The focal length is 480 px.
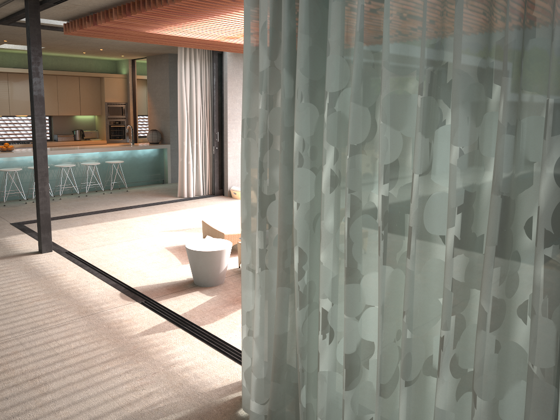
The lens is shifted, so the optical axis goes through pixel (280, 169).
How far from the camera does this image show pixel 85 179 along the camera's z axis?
32.1 ft

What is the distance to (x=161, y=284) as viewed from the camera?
16.0 feet

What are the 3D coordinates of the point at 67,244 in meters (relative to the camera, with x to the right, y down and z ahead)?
(-2.76, 0.97, 6.27)

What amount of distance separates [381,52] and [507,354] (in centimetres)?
127

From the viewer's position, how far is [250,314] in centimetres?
270

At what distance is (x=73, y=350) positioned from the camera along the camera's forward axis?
138 inches

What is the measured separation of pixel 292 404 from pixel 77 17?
585cm

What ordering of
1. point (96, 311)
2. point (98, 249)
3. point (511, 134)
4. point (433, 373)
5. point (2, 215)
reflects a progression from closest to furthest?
point (511, 134), point (433, 373), point (96, 311), point (98, 249), point (2, 215)

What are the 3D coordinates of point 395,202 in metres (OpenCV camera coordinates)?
(0.47, 0.13, 1.97)

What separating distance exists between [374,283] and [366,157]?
58 cm

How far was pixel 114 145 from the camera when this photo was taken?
1080cm

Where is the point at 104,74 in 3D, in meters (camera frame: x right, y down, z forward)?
(-4.35, -2.36, 11.96)

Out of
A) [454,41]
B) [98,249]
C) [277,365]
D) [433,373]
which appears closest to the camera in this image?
[454,41]

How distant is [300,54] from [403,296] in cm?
117

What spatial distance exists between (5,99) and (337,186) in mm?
10752

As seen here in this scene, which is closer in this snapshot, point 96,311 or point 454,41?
point 454,41

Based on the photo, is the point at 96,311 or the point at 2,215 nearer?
the point at 96,311

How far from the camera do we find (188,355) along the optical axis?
345 cm

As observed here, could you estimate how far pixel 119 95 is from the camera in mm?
12282

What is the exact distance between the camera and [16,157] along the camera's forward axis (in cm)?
906

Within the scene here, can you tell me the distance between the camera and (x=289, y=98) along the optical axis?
233 cm

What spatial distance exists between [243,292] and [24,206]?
23.5 feet

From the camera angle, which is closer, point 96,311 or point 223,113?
point 96,311
